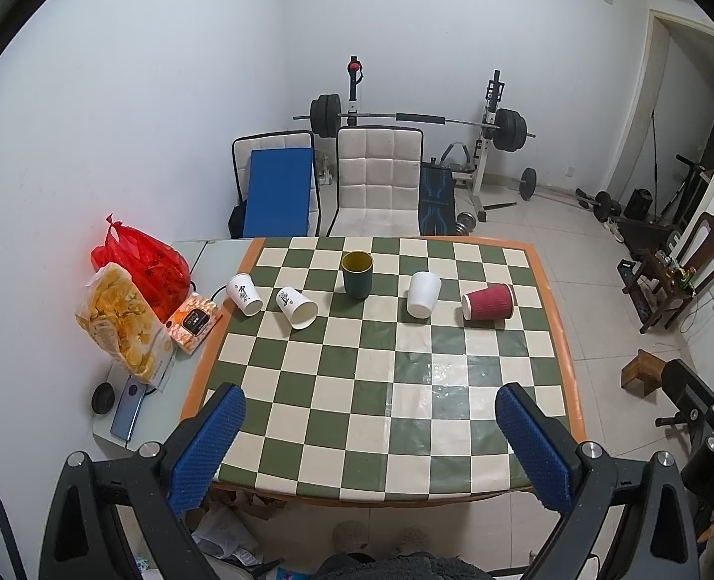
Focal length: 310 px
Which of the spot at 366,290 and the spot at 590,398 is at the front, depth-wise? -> The spot at 366,290 is closest.
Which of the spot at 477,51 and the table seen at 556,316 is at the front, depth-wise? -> The table seen at 556,316 is closest.
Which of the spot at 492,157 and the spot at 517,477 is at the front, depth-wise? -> The spot at 517,477 is closest.
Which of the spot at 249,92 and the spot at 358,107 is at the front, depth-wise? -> The spot at 249,92 is closest.
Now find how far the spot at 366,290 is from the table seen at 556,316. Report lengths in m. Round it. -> Close to 0.5 metres.
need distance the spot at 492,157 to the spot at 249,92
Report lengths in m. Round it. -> Just about 2.0 metres.
